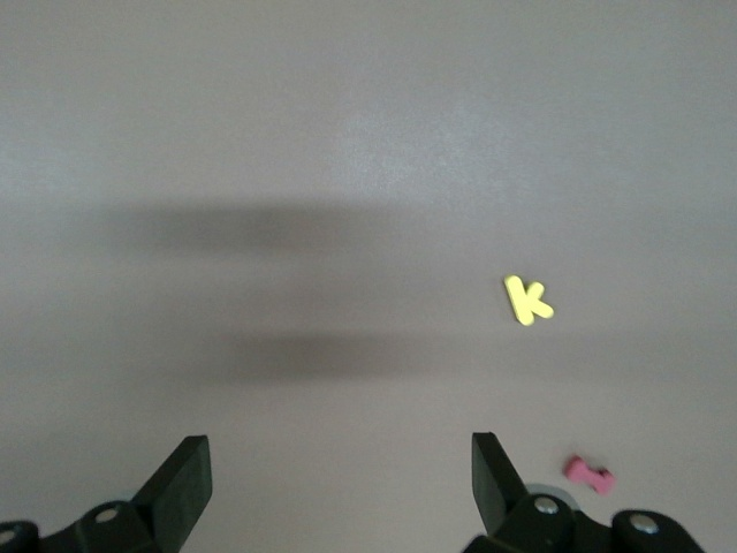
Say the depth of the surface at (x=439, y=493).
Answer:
31.0 centimeters.
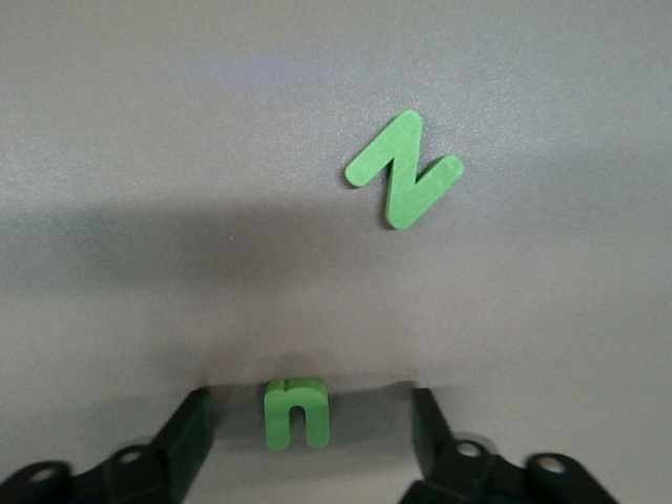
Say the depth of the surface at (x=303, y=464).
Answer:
15.6 centimeters.
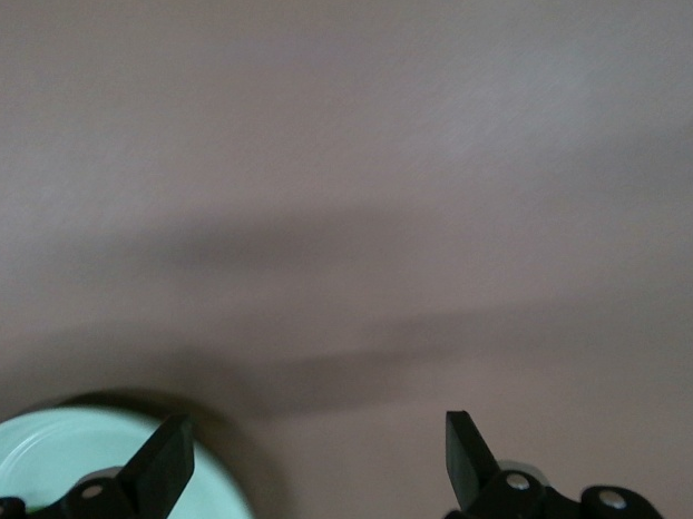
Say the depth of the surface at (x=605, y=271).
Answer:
22.8 centimeters.
